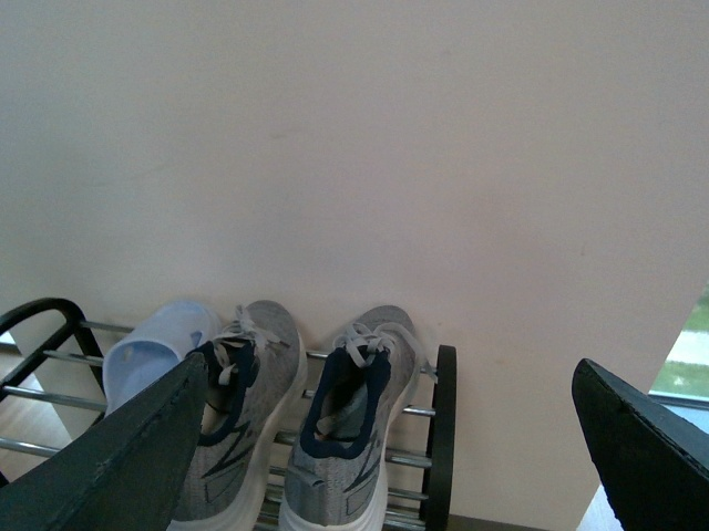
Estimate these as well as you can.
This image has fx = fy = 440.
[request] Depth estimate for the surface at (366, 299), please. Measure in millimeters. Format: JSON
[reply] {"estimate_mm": 503}
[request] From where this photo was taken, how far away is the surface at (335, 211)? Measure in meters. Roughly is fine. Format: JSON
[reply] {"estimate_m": 0.46}
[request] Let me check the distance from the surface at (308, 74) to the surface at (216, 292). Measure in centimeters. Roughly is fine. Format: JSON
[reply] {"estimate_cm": 27}
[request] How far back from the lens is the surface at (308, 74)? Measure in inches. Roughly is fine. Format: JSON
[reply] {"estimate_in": 16}
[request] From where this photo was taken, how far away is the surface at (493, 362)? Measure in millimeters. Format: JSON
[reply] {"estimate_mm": 517}
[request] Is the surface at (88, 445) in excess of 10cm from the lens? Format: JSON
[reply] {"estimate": false}
